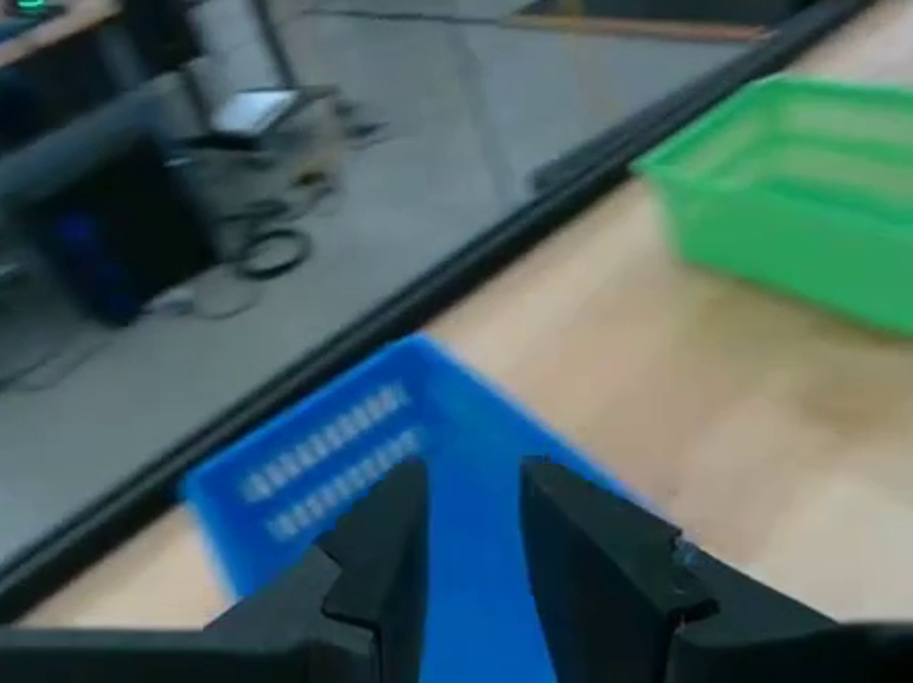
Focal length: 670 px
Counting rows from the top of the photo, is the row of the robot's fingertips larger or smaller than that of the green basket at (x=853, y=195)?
The row number is larger for the robot's fingertips.
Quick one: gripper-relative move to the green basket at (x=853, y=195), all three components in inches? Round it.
In the end effector's own frame, reaching the green basket at (x=853, y=195) takes a move of 9 inches to the right, 1 inch up and 10 inches forward.
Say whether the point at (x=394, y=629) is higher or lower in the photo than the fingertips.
The point at (x=394, y=629) is lower in the photo.
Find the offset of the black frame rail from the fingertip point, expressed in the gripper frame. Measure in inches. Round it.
The move that takes the tool tip to the black frame rail, in its own frame, is 4 inches to the right, 1 inch up and 14 inches forward.
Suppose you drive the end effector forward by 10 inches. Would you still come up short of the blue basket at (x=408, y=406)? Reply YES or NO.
NO.
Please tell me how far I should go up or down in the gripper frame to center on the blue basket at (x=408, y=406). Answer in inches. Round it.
For the arm to point straight at the blue basket at (x=408, y=406), its up/down shift in the end effector's frame is 2 inches down.
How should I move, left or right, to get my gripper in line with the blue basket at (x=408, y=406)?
To bring the tool in line with the blue basket at (x=408, y=406), nudge it left.
